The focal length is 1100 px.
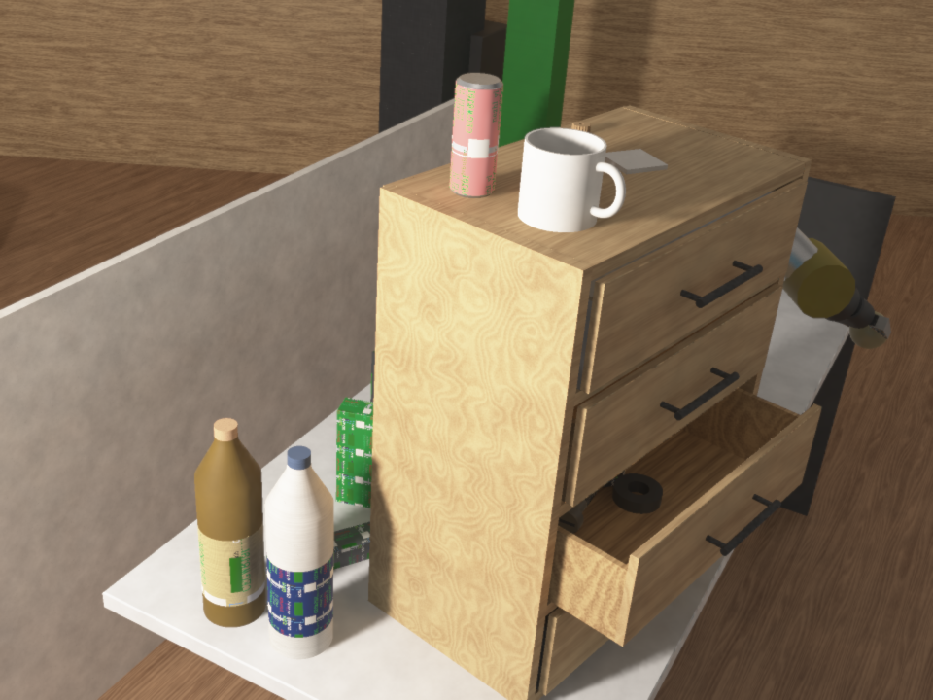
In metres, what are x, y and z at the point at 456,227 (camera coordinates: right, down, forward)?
(-0.011, -0.137, 1.222)

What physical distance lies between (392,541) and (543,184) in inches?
22.74

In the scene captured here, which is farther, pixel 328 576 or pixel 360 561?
pixel 360 561

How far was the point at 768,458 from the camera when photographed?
1462 millimetres

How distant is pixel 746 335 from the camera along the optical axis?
150.2cm

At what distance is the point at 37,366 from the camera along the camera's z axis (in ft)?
5.794

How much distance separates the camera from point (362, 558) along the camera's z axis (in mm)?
1671

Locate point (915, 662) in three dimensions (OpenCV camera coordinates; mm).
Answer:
(985, 685, 2408)

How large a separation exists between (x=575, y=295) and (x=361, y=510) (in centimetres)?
76.9

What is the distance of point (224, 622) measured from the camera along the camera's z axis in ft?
5.021

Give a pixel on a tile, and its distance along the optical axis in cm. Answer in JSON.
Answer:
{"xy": [635, 161], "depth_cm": 140.3}

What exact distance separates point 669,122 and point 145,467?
1173 mm

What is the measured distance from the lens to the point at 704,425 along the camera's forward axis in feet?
5.570

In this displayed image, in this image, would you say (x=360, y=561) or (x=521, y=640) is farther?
(x=360, y=561)

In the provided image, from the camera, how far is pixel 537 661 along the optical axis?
4.618 ft

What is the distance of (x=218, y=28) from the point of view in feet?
14.405

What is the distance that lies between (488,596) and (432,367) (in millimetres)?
312

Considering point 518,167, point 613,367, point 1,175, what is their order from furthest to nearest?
point 1,175 → point 518,167 → point 613,367
